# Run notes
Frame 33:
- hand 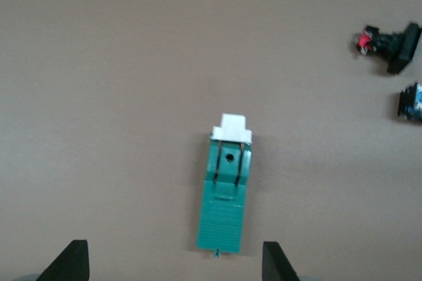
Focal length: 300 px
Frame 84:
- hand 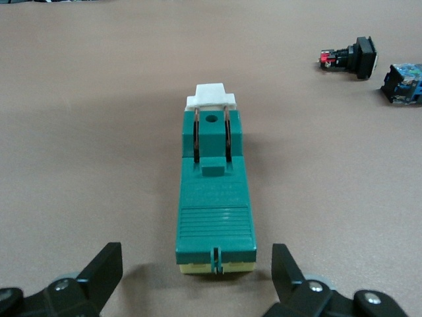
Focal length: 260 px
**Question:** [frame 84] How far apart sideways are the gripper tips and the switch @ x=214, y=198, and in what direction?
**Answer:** 1.1 cm to the right

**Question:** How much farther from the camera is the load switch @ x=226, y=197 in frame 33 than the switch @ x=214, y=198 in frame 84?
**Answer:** 14.5 cm

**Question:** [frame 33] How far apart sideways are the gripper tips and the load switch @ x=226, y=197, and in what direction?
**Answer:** 4.3 cm to the right

